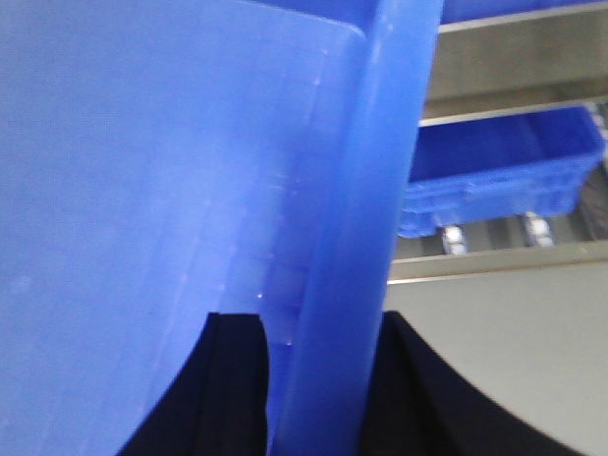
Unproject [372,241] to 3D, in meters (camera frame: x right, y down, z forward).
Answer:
(0.016, 0.003, 0.114)

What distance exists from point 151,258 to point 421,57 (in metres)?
0.176

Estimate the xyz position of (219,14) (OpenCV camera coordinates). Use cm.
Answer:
(-5.1, -13.0, 29.1)

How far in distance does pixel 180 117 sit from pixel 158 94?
0.069 feet

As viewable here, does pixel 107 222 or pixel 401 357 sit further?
pixel 107 222

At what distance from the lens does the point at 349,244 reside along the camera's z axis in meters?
0.113

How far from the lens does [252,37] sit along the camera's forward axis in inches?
11.17

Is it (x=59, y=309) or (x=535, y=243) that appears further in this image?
(x=535, y=243)

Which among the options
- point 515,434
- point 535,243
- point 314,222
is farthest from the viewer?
point 535,243

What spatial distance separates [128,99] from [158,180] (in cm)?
5.5

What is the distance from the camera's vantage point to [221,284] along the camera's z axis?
0.800 feet

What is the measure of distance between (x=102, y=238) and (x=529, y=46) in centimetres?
29.1

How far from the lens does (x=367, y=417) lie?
0.084m

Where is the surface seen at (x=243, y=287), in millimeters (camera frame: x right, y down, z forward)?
(-30, 29, 239)

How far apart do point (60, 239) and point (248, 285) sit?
4.23 inches

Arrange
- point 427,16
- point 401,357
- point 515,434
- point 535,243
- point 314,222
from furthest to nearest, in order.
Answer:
point 535,243 > point 314,222 > point 427,16 > point 401,357 > point 515,434

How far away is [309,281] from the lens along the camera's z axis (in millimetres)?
110

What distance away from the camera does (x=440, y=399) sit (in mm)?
78

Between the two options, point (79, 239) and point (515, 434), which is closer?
point (515, 434)

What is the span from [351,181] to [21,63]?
0.867ft

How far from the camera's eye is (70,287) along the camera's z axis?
0.253 m

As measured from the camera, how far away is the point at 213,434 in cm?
7.4

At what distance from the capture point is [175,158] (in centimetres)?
26.9
